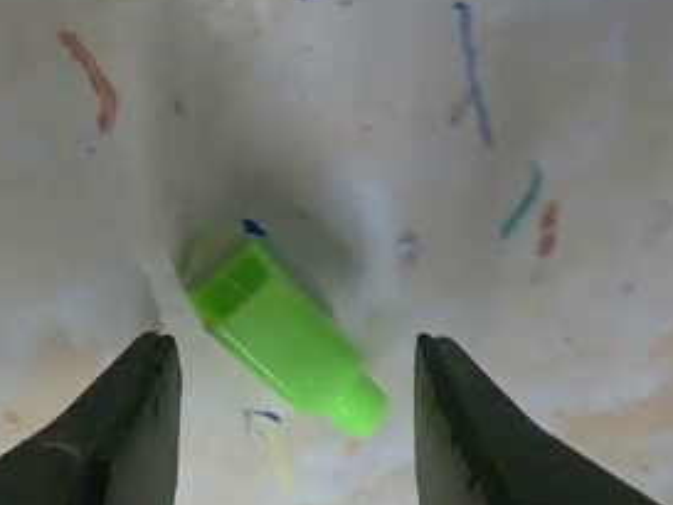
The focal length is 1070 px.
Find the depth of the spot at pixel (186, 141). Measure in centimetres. 14.3 cm or so.
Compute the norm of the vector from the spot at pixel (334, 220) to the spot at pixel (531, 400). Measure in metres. Estimated: 0.057 m.
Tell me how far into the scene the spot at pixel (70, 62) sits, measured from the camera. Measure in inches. Depth: 5.2 in.
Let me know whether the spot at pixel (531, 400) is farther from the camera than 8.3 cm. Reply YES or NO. YES
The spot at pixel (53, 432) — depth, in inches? I'd estimate 4.0 in.
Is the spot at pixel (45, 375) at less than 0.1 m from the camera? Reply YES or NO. NO
